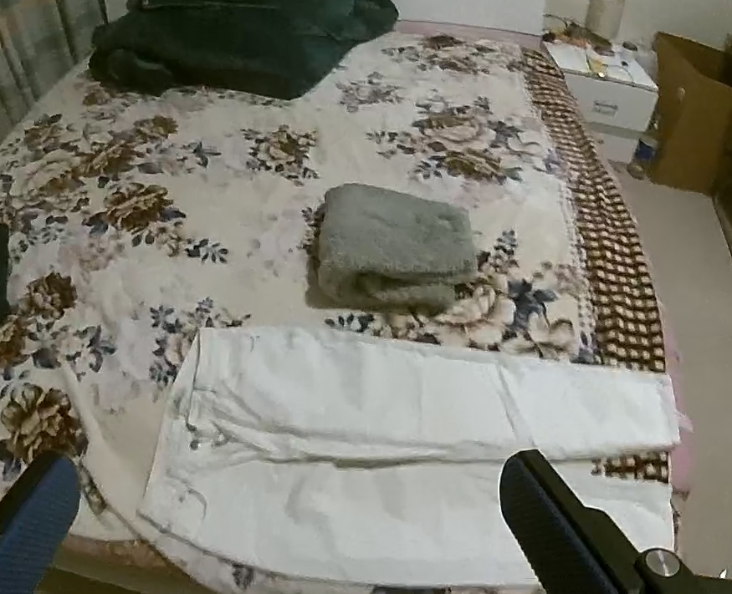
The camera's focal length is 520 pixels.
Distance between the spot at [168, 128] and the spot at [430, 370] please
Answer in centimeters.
around 88.0 cm

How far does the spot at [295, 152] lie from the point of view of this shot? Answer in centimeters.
around 110.7 cm

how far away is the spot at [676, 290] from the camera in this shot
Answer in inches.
around 59.3 in

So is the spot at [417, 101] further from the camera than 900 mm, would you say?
yep

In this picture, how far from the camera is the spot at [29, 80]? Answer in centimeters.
around 136.2 cm

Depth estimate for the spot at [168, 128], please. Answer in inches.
around 45.3 in

